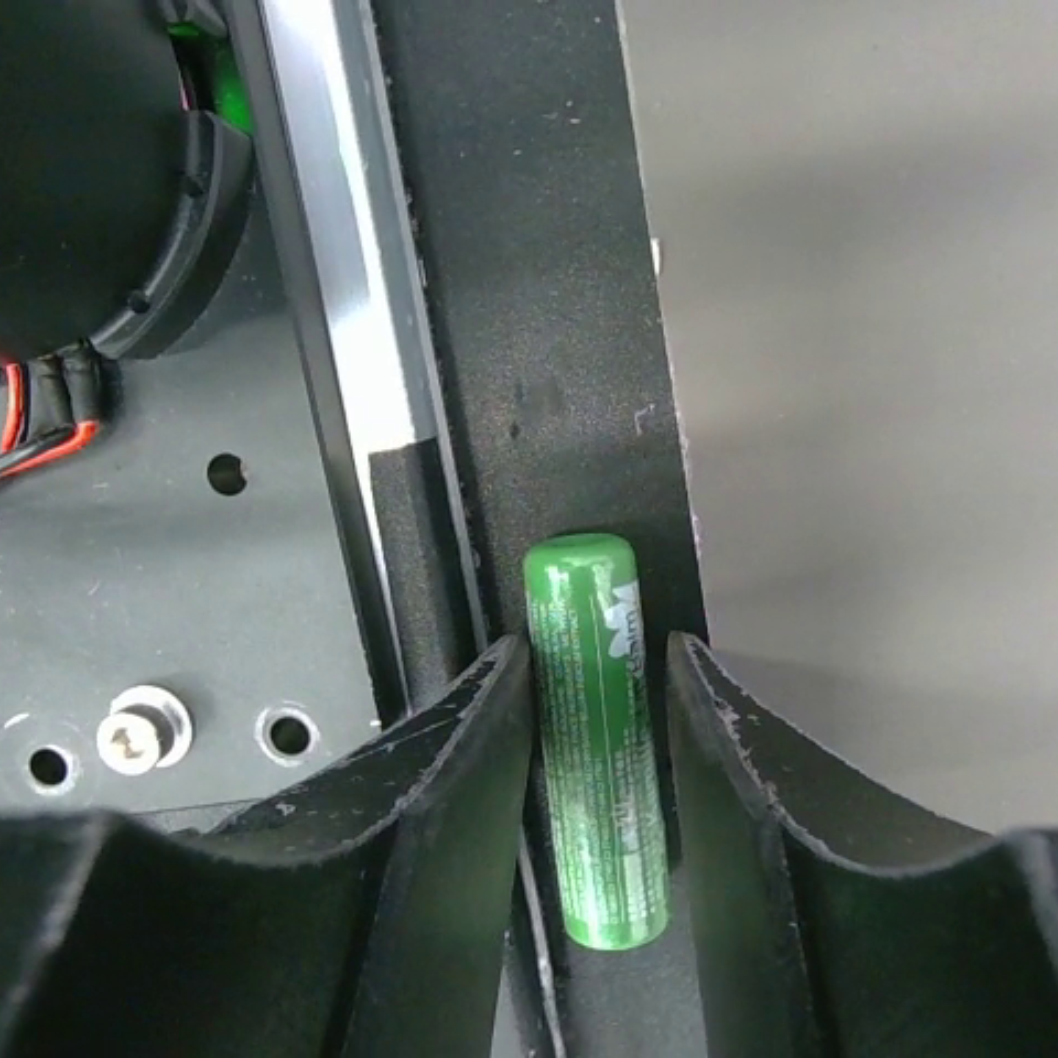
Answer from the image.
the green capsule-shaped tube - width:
0.02 metres
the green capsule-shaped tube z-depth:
0.13 metres
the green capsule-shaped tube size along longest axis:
0.07 metres
